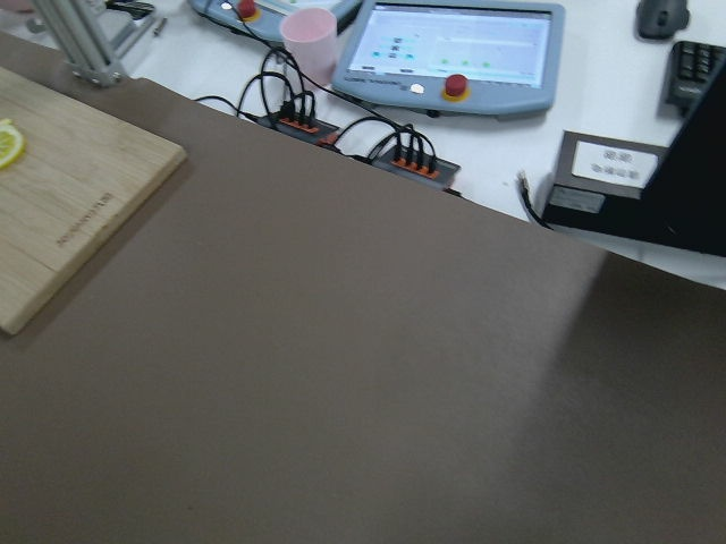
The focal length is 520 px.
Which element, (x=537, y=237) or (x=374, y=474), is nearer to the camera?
(x=374, y=474)

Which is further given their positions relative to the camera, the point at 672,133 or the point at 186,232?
the point at 672,133

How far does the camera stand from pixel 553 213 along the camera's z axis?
0.58 meters

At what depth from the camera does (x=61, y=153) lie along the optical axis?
1.829ft

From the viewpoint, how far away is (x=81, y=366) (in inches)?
17.57

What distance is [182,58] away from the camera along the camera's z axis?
81.7cm

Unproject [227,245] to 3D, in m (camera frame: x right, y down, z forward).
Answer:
(-0.130, -0.024, 0.499)

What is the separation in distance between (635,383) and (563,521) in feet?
0.39

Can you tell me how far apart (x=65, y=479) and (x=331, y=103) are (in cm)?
54.1

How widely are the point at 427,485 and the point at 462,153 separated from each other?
16.76 inches

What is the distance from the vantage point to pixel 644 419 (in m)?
0.39

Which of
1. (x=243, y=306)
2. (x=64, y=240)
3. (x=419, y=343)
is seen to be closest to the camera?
(x=419, y=343)

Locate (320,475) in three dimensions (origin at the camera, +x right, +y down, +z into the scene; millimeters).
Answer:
(-32, 151, 384)

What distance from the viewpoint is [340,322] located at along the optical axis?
17.59 inches

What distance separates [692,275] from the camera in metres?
0.55

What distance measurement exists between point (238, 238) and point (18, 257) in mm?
205

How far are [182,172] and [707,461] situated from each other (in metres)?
0.53

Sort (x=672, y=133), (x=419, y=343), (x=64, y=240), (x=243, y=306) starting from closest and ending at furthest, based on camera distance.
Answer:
(x=419, y=343), (x=243, y=306), (x=64, y=240), (x=672, y=133)

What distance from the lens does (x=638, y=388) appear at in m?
0.40

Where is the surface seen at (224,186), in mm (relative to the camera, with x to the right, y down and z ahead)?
(-144, -86, 537)

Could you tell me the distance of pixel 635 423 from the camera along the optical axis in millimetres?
384

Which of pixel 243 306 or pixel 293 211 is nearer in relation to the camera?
pixel 243 306

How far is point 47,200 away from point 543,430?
508mm
